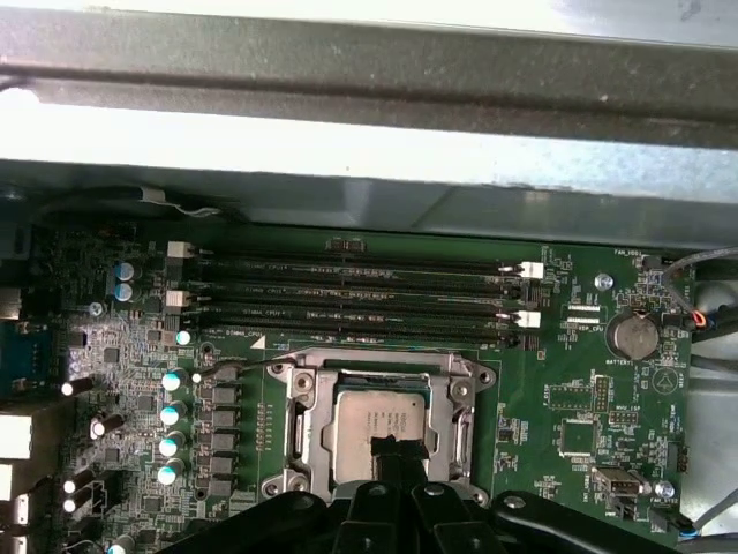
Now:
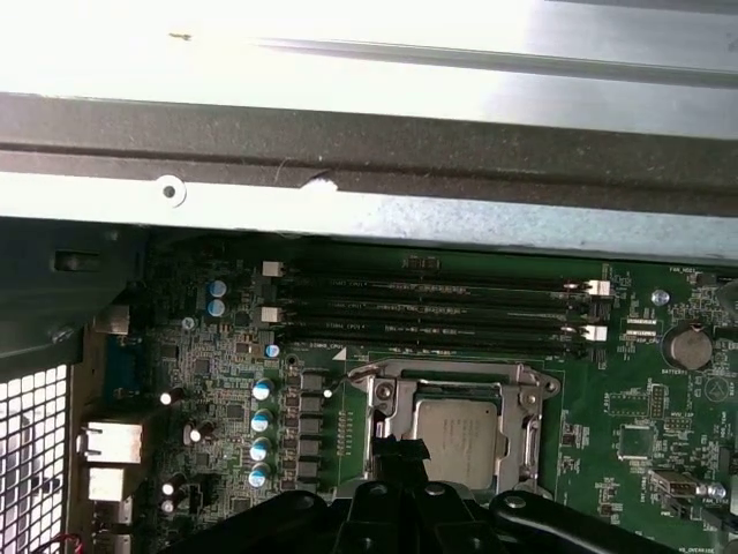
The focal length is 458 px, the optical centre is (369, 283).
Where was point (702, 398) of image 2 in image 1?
[650, 391]
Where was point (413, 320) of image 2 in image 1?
[336, 306]
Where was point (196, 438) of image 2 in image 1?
[100, 431]
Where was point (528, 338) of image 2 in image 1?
[460, 326]
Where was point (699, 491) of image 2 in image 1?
[642, 489]
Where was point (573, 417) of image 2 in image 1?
[511, 410]
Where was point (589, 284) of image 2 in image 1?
[522, 266]
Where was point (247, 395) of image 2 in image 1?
[159, 385]
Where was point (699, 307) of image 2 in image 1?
[646, 293]
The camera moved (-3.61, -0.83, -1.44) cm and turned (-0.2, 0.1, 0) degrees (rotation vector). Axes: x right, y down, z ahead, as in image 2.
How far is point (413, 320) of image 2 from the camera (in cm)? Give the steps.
Same point in image 1: (336, 306)
Lens distortion: small
Corrected for the turn = (336, 306) rotated by (0.2, -0.1, 0) degrees = (335, 304)
Shift in x = 335 − 413 = -78 px
Pixels from centre = 335 − 369 = -34 px
Depth = (focal length × move right − pixels from centre × move ahead) ÷ shift = (458 × (-3.61) − (-34) × (-1.44)) ÷ (-78) = (-1653.38 − 48.96) ÷ (-78) = -1702.34 ÷ (-78) = 21.8 cm
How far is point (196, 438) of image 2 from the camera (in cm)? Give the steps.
Same point in image 1: (100, 431)
Lens distortion: small
Corrected for the turn = (100, 431) rotated by (0.2, -0.1, 0) degrees = (99, 429)
Shift in x = 99 − 196 = -97 px
Pixels from centre = 99 − 369 = -270 px
Depth = (focal length × move right − pixels from centre × move ahead) ÷ shift = (458 × (-3.61) − (-270) × (-1.44)) ÷ (-97) = (-1653.38 − 388.8) ÷ (-97) = -2042.18 ÷ (-97) = 21.1 cm
